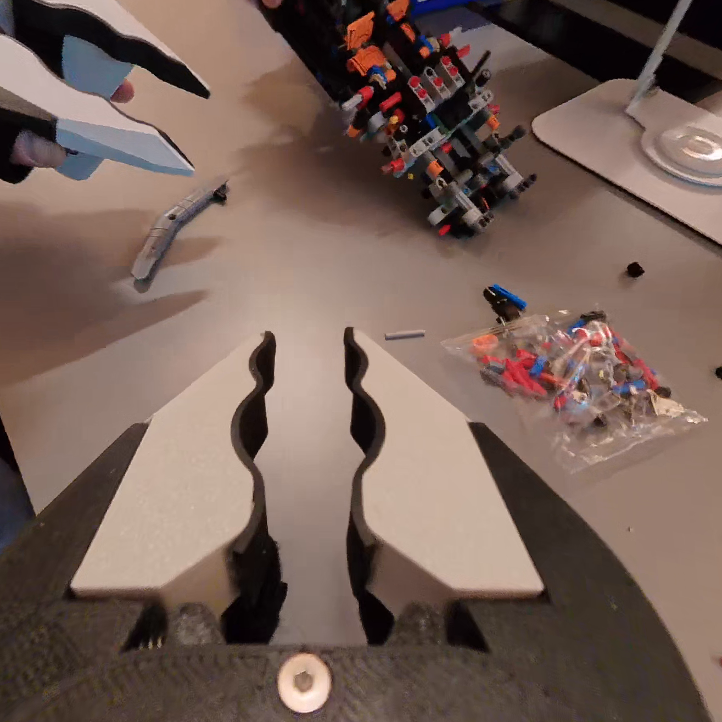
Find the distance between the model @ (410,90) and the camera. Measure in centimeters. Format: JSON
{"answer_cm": 29.4}
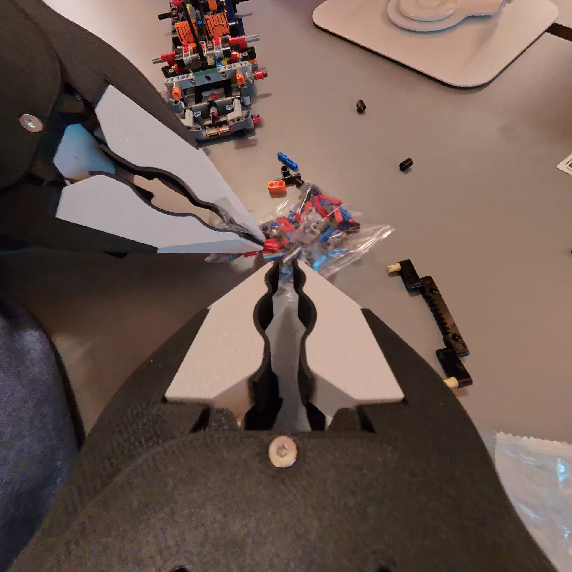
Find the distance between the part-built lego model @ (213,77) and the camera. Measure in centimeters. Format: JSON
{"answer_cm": 23.9}
